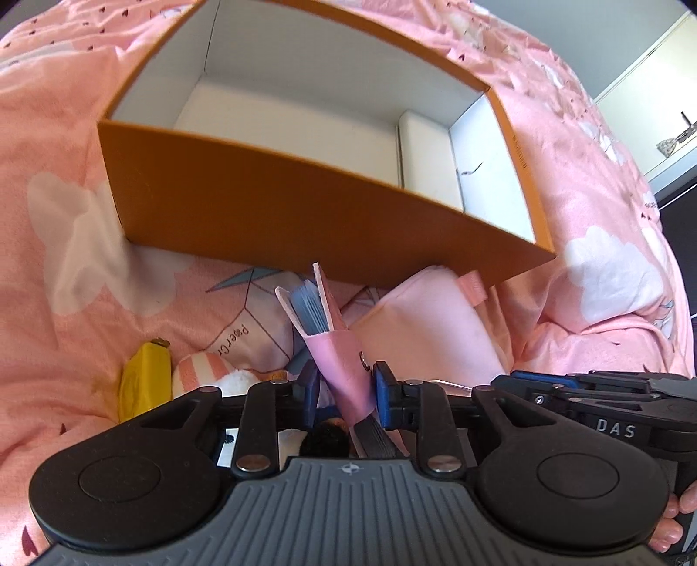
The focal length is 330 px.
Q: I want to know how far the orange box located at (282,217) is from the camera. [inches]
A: Around 6.2 inches.
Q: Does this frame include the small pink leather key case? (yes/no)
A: Yes.
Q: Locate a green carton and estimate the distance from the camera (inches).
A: I can't spot any green carton.
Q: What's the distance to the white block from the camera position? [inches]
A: Around 11.2 inches.
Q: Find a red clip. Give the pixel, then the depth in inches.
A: I don't see any red clip in this image.
